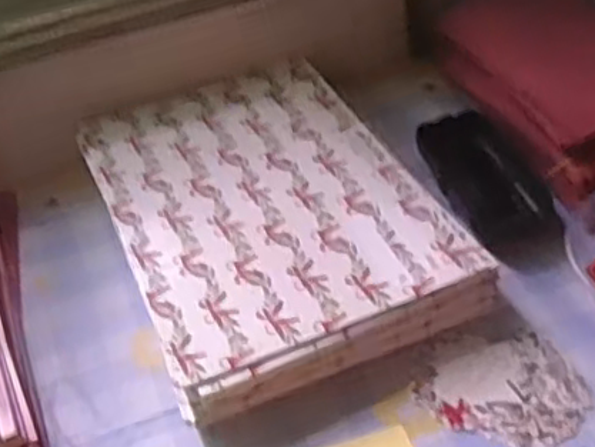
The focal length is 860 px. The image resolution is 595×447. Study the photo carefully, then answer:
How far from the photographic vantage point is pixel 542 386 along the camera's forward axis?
0.44 metres

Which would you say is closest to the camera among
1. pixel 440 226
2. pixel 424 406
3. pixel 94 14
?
pixel 424 406

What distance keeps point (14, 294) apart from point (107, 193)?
86 mm

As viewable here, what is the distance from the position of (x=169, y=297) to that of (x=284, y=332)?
0.07 metres

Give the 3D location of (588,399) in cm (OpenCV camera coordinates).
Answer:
(14.7, 8.9, 43.6)

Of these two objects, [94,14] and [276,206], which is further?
[94,14]

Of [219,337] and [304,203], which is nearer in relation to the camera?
[219,337]

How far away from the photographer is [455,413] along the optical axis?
0.44 meters

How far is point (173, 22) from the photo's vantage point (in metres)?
0.65

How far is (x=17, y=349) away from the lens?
0.51 meters

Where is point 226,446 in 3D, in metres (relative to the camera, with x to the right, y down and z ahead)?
(-0.037, 0.114, 0.438)

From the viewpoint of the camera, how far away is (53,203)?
60.1cm

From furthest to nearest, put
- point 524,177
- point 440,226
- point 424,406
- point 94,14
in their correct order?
point 94,14 > point 524,177 > point 440,226 > point 424,406

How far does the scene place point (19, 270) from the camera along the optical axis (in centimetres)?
55.7

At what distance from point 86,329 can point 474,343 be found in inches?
8.96

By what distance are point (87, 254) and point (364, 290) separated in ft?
0.64

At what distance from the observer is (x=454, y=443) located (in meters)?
0.42

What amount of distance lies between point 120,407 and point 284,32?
0.33m

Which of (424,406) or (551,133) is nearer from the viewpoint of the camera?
(424,406)

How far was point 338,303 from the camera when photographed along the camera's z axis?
45.8 cm

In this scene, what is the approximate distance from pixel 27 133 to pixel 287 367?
0.985 feet

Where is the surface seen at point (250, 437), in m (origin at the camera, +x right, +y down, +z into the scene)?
(-0.024, 0.110, 0.439)

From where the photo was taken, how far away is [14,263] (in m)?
0.56
